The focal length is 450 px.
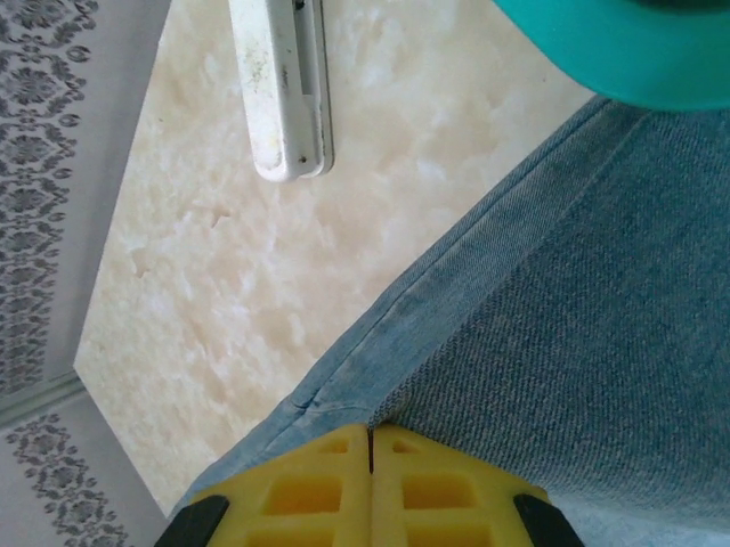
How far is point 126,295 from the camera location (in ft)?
1.59

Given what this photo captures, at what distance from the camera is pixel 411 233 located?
0.785 feet

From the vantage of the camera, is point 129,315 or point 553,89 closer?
point 553,89

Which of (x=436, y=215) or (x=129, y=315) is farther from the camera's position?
(x=129, y=315)

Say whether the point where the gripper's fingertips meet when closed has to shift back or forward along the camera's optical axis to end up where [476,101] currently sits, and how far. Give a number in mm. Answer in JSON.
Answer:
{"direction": "forward", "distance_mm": 104}

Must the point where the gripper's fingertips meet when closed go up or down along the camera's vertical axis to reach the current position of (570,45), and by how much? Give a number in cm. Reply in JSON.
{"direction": "up", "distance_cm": 7.8}

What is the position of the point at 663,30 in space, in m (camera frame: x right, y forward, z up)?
(0.049, 0.072, 0.041)

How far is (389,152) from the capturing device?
0.760 ft

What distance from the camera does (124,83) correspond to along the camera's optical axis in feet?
1.13

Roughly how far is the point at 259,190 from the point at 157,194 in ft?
0.43

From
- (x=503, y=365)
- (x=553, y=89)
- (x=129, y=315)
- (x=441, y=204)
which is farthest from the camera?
(x=129, y=315)

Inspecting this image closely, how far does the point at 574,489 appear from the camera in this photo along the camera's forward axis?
4.13 inches

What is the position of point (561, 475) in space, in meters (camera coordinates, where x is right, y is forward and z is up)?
(0.045, 0.102, -0.045)

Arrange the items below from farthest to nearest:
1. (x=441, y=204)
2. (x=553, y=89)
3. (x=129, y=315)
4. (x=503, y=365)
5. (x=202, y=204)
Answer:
(x=129, y=315)
(x=202, y=204)
(x=441, y=204)
(x=553, y=89)
(x=503, y=365)

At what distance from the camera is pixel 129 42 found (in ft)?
1.05

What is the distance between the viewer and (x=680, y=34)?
0.07 meters

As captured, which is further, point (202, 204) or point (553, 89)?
point (202, 204)

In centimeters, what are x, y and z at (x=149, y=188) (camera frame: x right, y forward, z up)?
(-18.6, 38.5, 7.8)

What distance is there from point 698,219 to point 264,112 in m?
0.19

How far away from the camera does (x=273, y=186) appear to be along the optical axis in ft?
0.96

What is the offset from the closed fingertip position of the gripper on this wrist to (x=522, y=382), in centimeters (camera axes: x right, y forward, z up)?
(3.6, 1.1, 1.1)

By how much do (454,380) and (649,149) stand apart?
0.344 ft

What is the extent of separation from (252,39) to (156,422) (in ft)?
1.60

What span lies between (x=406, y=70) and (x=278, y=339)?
21.1cm

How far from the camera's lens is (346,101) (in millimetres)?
238

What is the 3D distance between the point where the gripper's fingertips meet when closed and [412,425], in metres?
0.01

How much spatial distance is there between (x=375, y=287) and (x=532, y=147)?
0.384 ft
